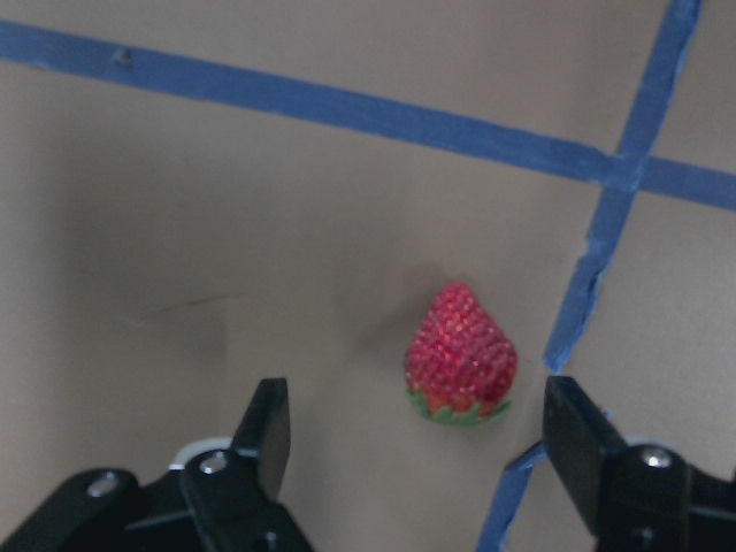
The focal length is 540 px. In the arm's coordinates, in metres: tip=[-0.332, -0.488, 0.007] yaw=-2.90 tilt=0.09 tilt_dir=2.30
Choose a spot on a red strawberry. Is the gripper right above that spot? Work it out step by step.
Red strawberry: at (461, 357)
Going straight down, the gripper lands at: (416, 404)
Error right in the picture ≈ 0.011 m
Error up in the picture ≈ 0.022 m
Picture right, in the arm's axes = (cos(yaw), sin(yaw)) = (cos(-2.90), sin(-2.90)) = (-0.971, -0.239)
Picture up, in the arm's axes = (-sin(yaw), cos(yaw)) = (0.239, -0.971)
Move = error right × picture right + error up × picture up = 0.011 × (-0.971, -0.239) + 0.022 × (0.239, -0.971) = (-0.005, -0.024) m
Goal = tip + move = (-0.332, -0.488) + (-0.005, -0.024) = (-0.337, -0.512) m
Length of the move = √((-0.005)² + (-0.024)²) = 0.025 m
Lined up (within 0.02 m)? 0.025 ≥ 0.02, so no
